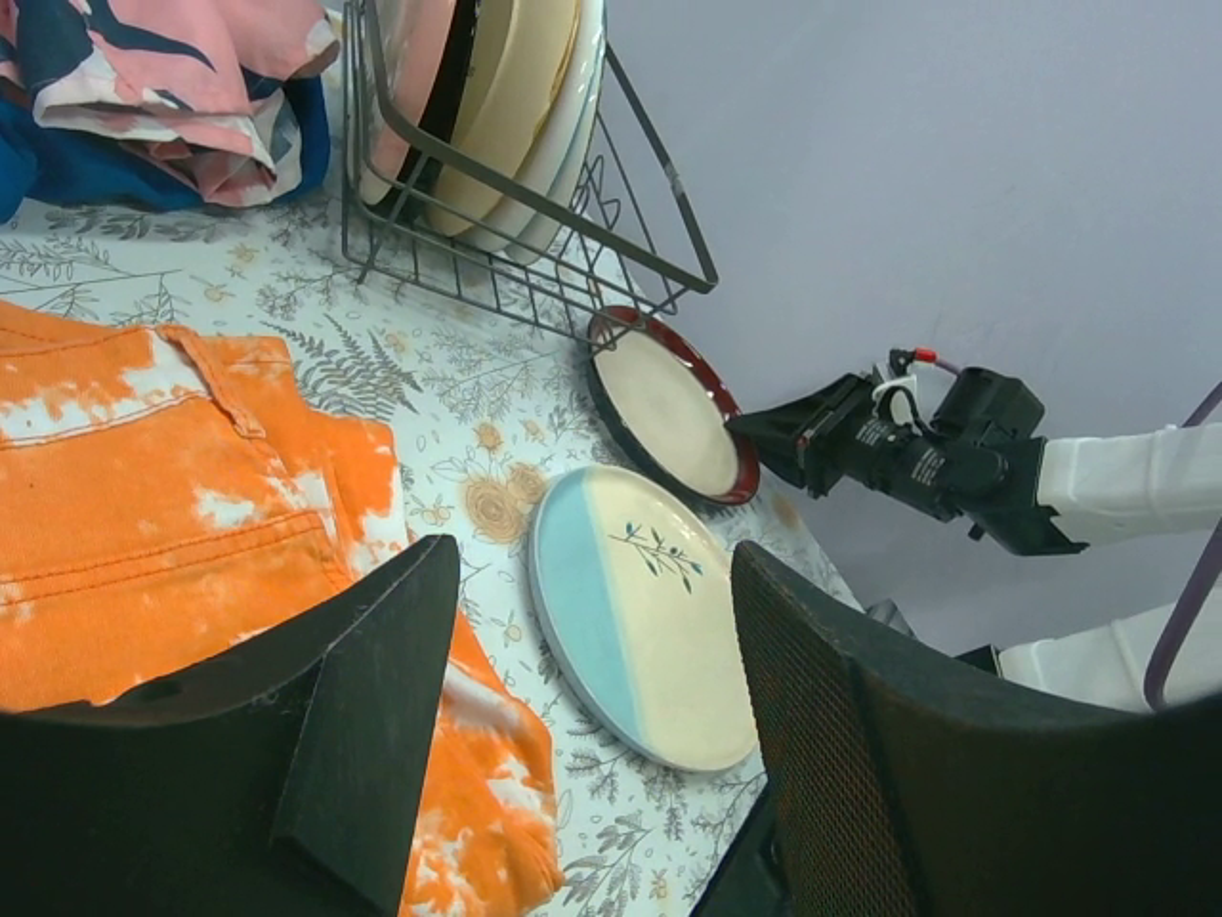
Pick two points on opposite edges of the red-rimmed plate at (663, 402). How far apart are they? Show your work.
True size ≈ 19.7 cm
Edge pixels: (593, 322), (745, 501)
Size in the image = √((745 − 593)² + (501 − 322)²) = 235 px
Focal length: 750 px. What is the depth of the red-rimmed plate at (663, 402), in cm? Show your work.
Depth = focal length × true size / size in the image = 750 × 19.7 / 235 = 62.9 cm
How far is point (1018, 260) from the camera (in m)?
0.626
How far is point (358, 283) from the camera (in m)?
0.467
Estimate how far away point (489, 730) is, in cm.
32.8
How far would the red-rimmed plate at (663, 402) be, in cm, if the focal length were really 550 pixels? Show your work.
Depth = focal length × true size / size in the image = 550 × 19.7 / 235 = 46.1 cm
